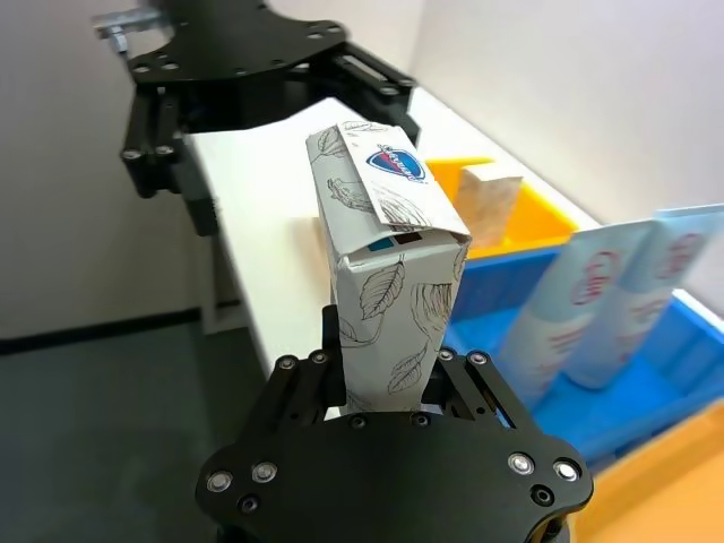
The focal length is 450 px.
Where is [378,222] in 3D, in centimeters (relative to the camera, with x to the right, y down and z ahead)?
(0.3, -1.1, 10.6)

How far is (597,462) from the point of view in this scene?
305mm

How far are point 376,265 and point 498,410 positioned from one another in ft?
0.225

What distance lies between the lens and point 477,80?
775 mm

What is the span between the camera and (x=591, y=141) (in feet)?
1.979

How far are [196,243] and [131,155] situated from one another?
1.008 metres

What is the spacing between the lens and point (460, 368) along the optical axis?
0.147 metres

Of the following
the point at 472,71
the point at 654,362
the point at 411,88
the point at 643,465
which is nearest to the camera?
the point at 411,88

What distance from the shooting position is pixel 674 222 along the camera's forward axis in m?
0.278

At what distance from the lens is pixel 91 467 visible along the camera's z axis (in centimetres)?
93.9

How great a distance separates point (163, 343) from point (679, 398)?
1.142 m

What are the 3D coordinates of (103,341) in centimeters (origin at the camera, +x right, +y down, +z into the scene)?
(-69.5, 19.0, 117.8)

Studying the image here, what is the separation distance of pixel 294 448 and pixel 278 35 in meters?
0.166

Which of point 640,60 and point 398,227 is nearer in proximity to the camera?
point 398,227

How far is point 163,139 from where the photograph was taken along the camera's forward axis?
159 millimetres

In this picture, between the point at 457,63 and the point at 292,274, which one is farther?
the point at 457,63

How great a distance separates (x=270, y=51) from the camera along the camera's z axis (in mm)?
182
